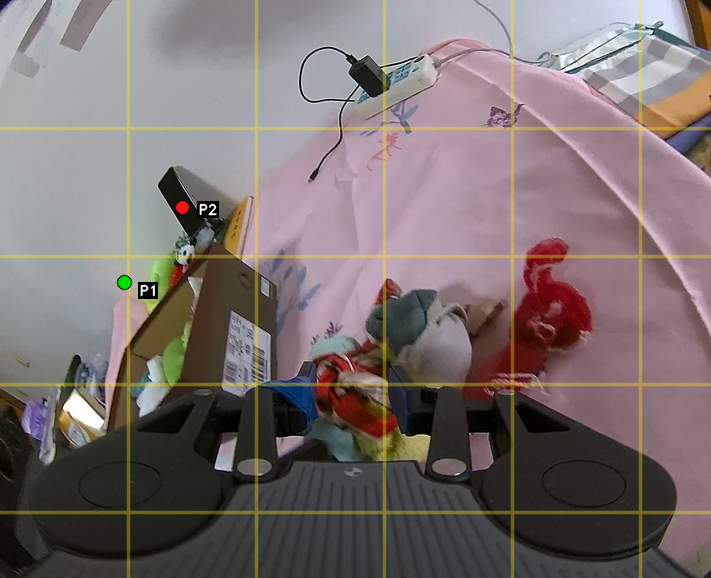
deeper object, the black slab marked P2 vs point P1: Point P1
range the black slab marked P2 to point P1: 40.4 centimeters
